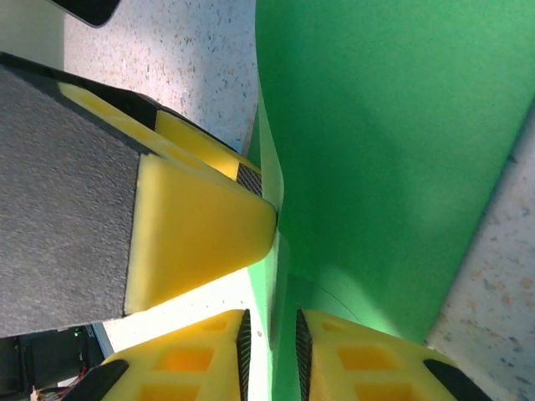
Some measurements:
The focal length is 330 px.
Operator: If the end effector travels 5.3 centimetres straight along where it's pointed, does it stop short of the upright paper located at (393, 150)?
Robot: No.
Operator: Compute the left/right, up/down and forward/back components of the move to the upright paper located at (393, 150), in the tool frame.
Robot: Right: 3.5 centimetres / up: 4.4 centimetres / forward: 2.4 centimetres.
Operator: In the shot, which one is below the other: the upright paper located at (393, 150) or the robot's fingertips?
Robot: The robot's fingertips.
